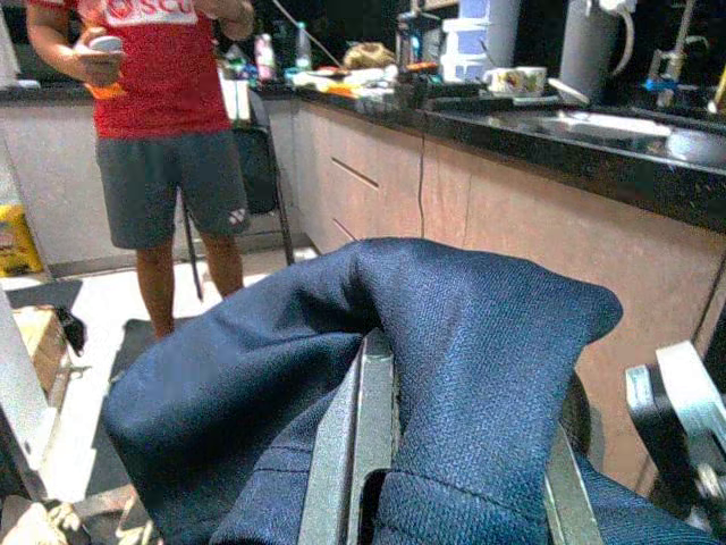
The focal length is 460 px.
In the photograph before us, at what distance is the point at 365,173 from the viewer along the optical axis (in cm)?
119.9

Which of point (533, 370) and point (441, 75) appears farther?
point (441, 75)

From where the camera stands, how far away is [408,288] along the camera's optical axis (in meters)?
0.080

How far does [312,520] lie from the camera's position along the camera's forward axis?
0.063 m

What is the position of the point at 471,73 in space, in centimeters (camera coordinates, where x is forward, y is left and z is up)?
(123.7, -28.4, 53.7)

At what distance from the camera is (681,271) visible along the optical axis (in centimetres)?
49.3

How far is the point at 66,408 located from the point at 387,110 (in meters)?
1.059

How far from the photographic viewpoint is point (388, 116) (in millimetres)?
1025

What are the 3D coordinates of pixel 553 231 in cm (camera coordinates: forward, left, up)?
(65.5, -26.6, 5.9)

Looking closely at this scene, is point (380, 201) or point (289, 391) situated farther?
point (380, 201)

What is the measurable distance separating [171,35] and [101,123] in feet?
0.809

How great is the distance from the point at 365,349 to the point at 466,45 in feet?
4.339

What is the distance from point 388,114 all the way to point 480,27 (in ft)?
1.377

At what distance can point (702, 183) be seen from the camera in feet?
1.476

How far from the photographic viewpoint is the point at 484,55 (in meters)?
1.210

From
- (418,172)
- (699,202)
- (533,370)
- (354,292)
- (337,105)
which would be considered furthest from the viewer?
(337,105)

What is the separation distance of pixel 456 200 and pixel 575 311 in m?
0.832

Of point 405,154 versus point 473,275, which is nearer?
point 473,275

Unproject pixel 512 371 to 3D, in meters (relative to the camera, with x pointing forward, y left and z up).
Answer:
(0.065, -0.021, -0.014)

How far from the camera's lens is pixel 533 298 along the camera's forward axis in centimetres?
7.5

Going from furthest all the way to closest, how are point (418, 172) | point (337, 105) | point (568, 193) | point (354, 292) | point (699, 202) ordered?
point (337, 105), point (418, 172), point (568, 193), point (699, 202), point (354, 292)

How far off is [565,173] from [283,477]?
614 mm

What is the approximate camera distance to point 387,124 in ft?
3.473
